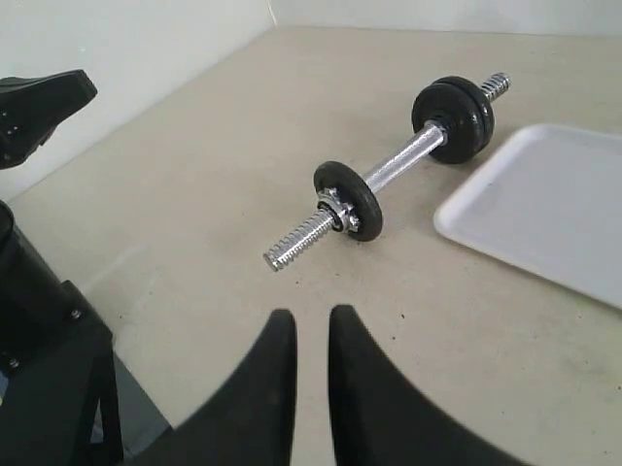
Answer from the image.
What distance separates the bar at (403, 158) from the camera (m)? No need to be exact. 0.50 m
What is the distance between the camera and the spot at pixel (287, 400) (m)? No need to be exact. 0.08 m
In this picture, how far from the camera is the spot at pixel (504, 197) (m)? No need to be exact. 0.48 m
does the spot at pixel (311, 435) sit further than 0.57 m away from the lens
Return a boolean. False
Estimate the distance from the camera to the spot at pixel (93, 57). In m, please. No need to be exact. 0.90 m
